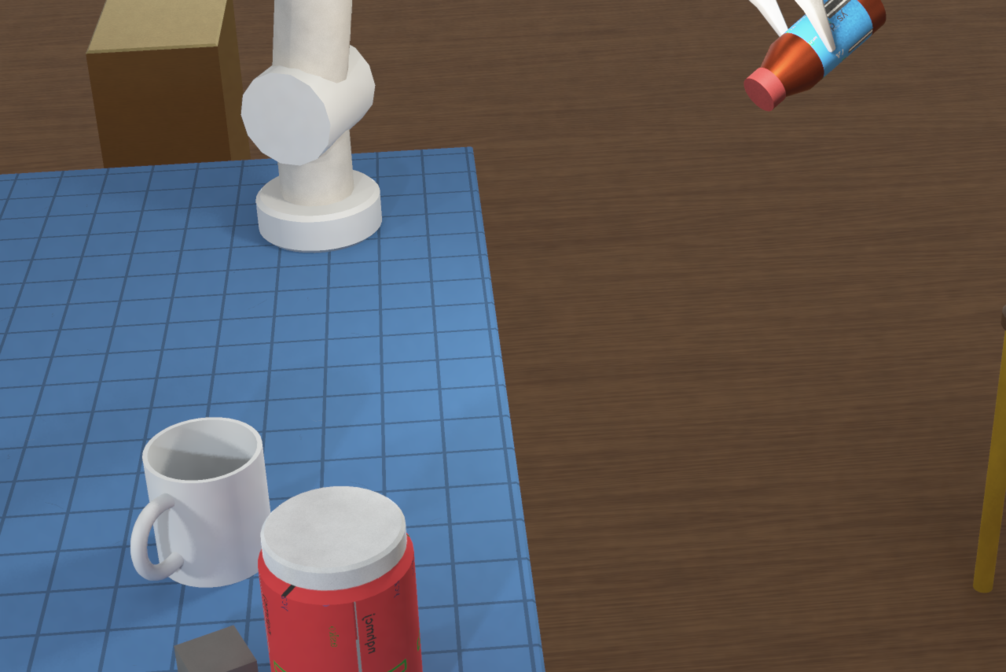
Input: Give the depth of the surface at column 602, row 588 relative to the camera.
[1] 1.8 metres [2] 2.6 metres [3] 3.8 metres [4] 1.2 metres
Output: [2] 2.6 metres
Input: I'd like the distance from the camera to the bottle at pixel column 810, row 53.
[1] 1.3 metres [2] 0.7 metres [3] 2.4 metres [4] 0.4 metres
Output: [1] 1.3 metres
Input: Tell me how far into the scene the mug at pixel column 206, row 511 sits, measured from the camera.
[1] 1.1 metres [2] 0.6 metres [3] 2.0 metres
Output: [1] 1.1 metres
